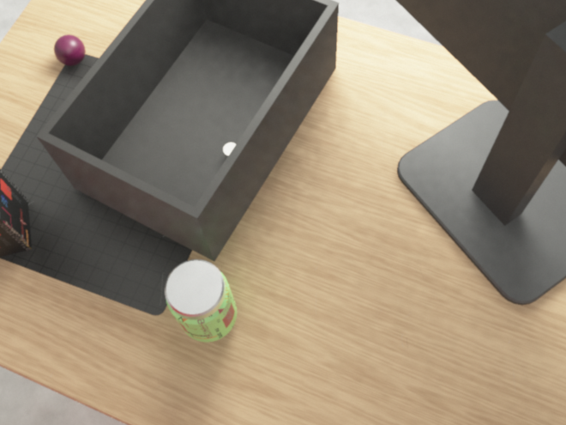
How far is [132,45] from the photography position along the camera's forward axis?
758mm

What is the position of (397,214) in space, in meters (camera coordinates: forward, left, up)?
(0.763, -0.132, -0.002)

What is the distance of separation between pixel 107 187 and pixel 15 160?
179mm

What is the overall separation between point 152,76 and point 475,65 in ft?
1.291

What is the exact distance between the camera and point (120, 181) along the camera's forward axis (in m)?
0.669

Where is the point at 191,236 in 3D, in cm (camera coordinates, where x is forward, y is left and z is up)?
(70.7, 9.8, -2.6)

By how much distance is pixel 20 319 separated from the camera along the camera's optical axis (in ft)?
2.398

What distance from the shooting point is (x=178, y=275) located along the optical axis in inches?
25.24

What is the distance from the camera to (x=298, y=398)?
682 mm

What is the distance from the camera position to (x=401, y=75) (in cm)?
84.3

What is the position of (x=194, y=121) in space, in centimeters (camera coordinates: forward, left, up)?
(82.5, 11.1, 11.3)

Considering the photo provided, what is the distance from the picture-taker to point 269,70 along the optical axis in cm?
85.2

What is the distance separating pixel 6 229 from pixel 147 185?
176 mm

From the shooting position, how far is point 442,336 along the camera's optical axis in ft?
2.303

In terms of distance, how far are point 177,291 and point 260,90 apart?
31.7cm

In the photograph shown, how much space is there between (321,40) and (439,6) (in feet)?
0.463

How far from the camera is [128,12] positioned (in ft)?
2.979
